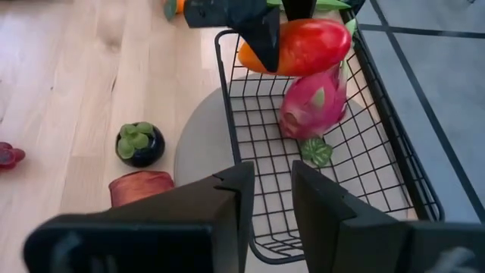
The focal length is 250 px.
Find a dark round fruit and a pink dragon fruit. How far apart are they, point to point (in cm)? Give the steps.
Dark round fruit: at (147, 155), depth ≈ 32.0 cm
Pink dragon fruit: at (312, 110), depth ≈ 34.8 cm
Gap across the image ≈ 23.3 cm
Depth gap = 34.8 − 32.0 = 2.8 cm
Total distance = √(gap across the image² + depth gap²) = √(23.3² + 2.8²) = 23.5 cm
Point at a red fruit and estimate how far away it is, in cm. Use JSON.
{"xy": [19, 154], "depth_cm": 30.7}
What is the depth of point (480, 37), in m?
2.35
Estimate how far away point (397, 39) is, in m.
2.09
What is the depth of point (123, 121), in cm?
38.0
